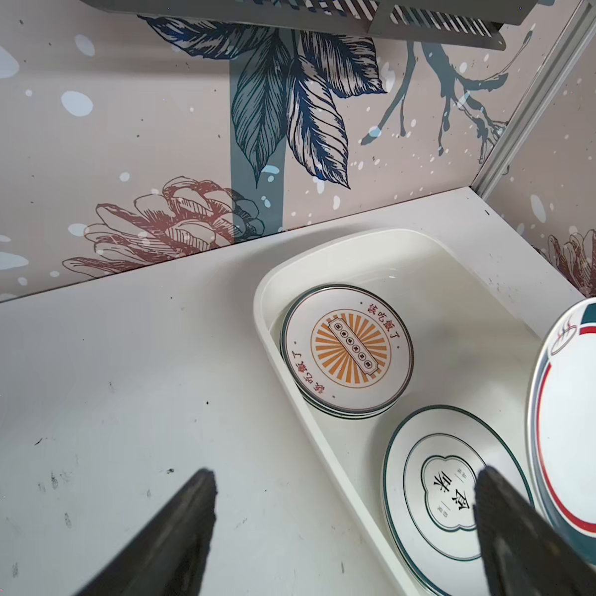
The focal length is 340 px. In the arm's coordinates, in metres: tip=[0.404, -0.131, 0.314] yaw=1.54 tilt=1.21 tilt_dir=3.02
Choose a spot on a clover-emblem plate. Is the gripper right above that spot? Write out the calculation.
Clover-emblem plate: at (442, 480)
Going straight down, the gripper lands at: (265, 574)
Error right in the picture ≈ 0.192 m
Error up in the picture ≈ 0.083 m
Picture right, in the arm's axes = (cos(yaw), sin(yaw)) = (cos(1.54), sin(1.54)) = (0.031, 1.000)
Picture up, in the arm's axes = (-sin(yaw), cos(yaw)) = (-1.000, 0.031)
Move = error right × picture right + error up × picture up = 0.192 × (0.031, 1.000) + 0.083 × (-1.000, 0.031) = (-0.077, 0.195) m
Target = tip + move = (0.404, -0.131) + (-0.077, 0.195) = (0.327, 0.064) m
Distance to move = √((-0.077)² + 0.195²) = 0.210 m
Lined up (within 0.02 m)? 0.210 ≥ 0.02, so no
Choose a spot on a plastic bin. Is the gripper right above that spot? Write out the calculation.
Plastic bin: at (287, 379)
Going straight down, the gripper lands at: (265, 574)
Error right in the picture ≈ -0.005 m (measured in the arm's xy plane; from this camera angle, the point appears right of the landing spot)
Error up in the picture ≈ 0.135 m
Picture right, in the arm's axes = (cos(yaw), sin(yaw)) = (cos(1.54), sin(1.54)) = (0.031, 1.000)
Picture up, in the arm's axes = (-sin(yaw), cos(yaw)) = (-1.000, 0.031)
Move = error right × picture right + error up × picture up = -0.005 × (0.031, 1.000) + 0.135 × (-1.000, 0.031) = (-0.135, -0.001) m
Target = tip + move = (0.404, -0.131) + (-0.135, -0.001) = (0.269, -0.132) m
Distance to move = √((-0.135)² + (-0.001)²) = 0.135 m
Lined up (within 0.02 m)? 0.135 ≥ 0.02, so no
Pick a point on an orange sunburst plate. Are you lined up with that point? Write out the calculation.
Orange sunburst plate: at (346, 348)
Going straight down, the gripper lands at: (265, 574)
Error right in the picture ≈ 0.074 m
Error up in the picture ≈ 0.223 m
Picture right, in the arm's axes = (cos(yaw), sin(yaw)) = (cos(1.54), sin(1.54)) = (0.031, 1.000)
Picture up, in the arm's axes = (-sin(yaw), cos(yaw)) = (-1.000, 0.031)
Move = error right × picture right + error up × picture up = 0.074 × (0.031, 1.000) + 0.223 × (-1.000, 0.031) = (-0.221, 0.081) m
Target = tip + move = (0.404, -0.131) + (-0.221, 0.081) = (0.183, -0.050) m
Distance to move = √((-0.221)² + 0.081²) = 0.235 m
Lined up (within 0.02 m)? 0.235 ≥ 0.02, so no
